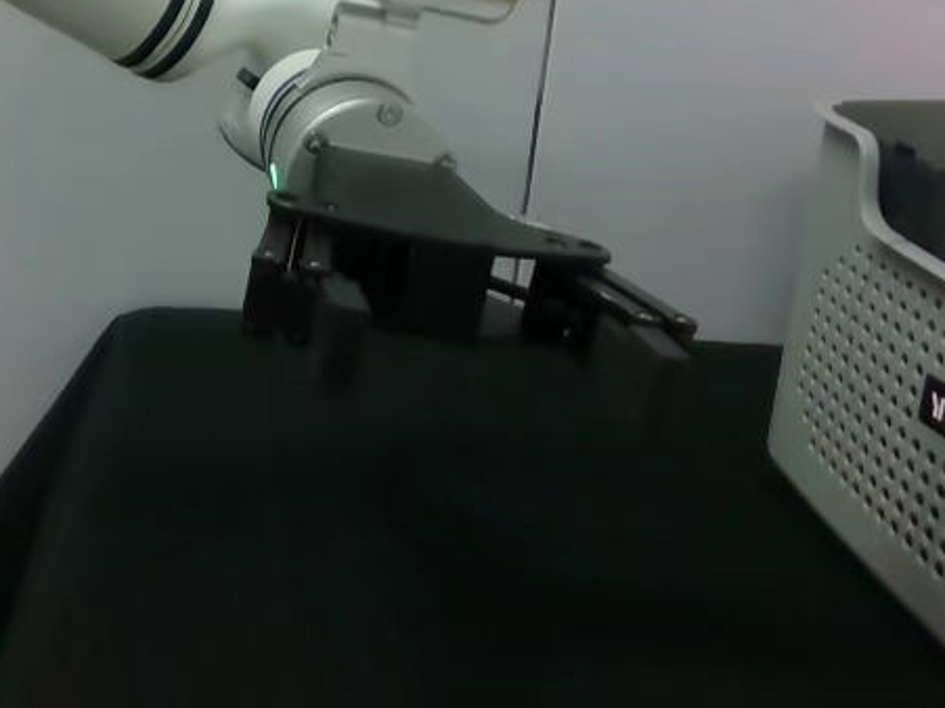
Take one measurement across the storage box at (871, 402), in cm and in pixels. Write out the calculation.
Real size ≈ 23.6 cm
Endpoints: (871, 101), (871, 572)
Apparent size = 572 - 101 = 471 px
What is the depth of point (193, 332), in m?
0.79
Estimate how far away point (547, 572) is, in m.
0.59
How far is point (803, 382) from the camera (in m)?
0.64
